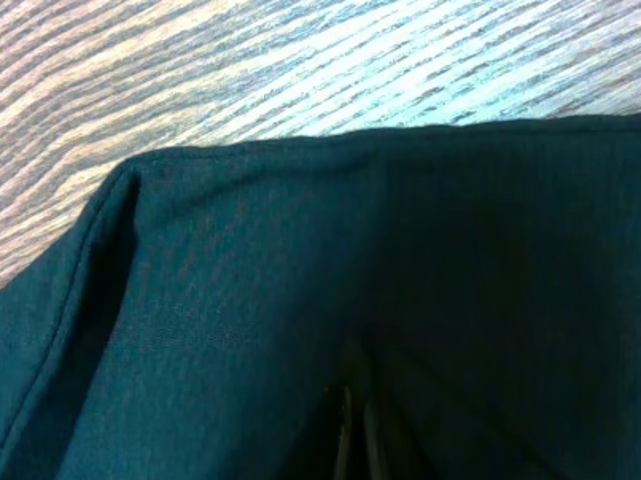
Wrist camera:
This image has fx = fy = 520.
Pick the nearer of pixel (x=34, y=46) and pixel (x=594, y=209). pixel (x=594, y=209)
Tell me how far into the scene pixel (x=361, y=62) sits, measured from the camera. 105 millimetres
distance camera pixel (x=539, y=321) 96 millimetres
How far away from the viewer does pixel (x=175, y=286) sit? 114 millimetres
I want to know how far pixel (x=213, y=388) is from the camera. 111 millimetres
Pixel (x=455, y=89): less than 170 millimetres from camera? yes
